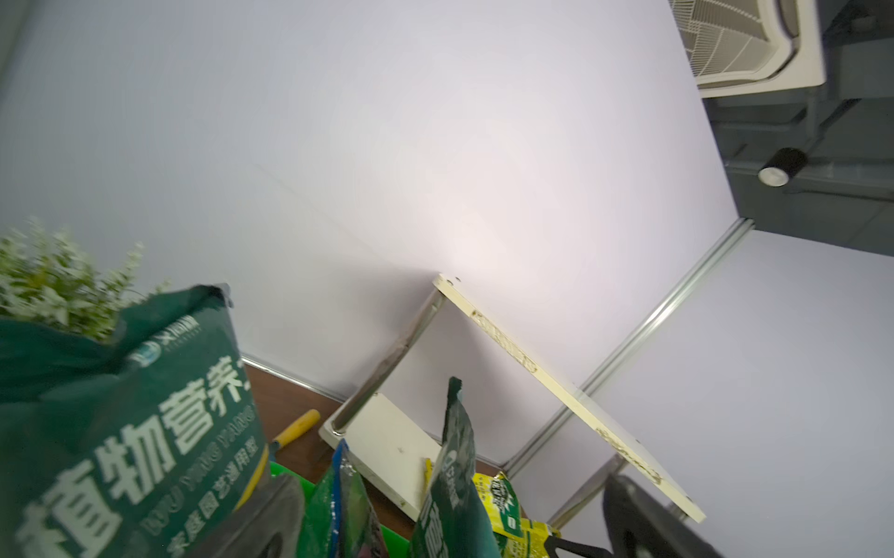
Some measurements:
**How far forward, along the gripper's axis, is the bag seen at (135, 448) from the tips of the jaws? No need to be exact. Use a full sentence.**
The approach-axis offset between the TCP and the bag seen at (135, 448) is 0.03 metres.

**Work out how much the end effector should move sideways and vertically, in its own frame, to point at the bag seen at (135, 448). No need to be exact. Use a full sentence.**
In the gripper's own frame, pointing the fingers straight at the bag seen at (135, 448) calls for a shift of 0.13 metres left and 0.02 metres down.

